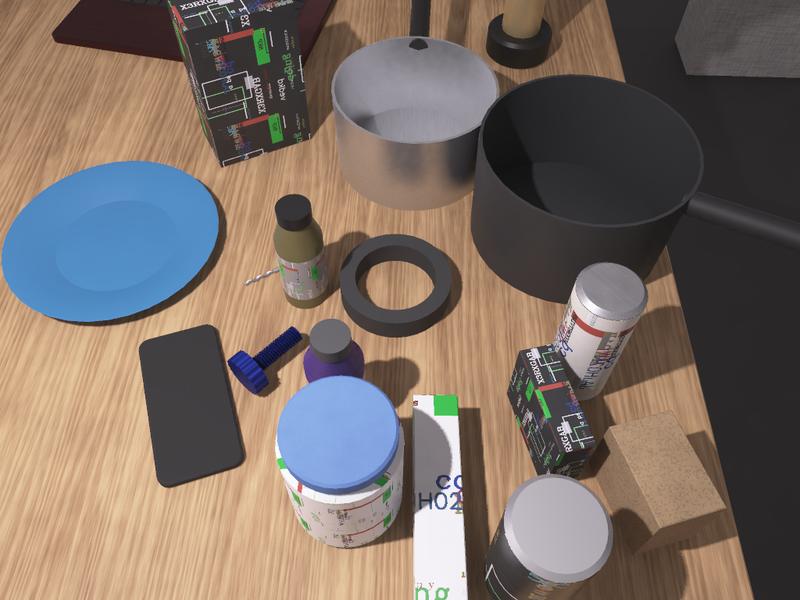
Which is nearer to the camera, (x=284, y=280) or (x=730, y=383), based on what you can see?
(x=284, y=280)

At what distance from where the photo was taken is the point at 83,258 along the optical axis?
2.235 ft

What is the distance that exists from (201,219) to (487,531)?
0.408m

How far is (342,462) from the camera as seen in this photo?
0.436m

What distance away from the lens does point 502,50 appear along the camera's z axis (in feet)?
2.795

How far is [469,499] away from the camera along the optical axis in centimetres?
55.0

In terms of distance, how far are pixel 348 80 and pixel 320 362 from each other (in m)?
0.367

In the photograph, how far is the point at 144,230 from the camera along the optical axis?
704mm

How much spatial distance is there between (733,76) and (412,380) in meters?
2.064

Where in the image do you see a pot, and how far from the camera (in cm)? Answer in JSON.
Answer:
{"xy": [412, 108], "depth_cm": 81.8}

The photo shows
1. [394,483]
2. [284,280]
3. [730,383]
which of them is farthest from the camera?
[730,383]

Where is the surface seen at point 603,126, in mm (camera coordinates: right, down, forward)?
(211, -180, 717)

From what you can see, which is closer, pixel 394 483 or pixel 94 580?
pixel 394 483

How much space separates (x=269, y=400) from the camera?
59.8cm

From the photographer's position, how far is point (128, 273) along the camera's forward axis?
0.671 m

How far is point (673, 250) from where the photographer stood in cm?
178.6

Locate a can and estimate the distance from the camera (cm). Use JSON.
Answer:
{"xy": [598, 324], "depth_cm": 50.3}

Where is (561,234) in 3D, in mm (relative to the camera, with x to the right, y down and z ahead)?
(136, -55, 583)

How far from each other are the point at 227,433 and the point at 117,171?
33.6 cm
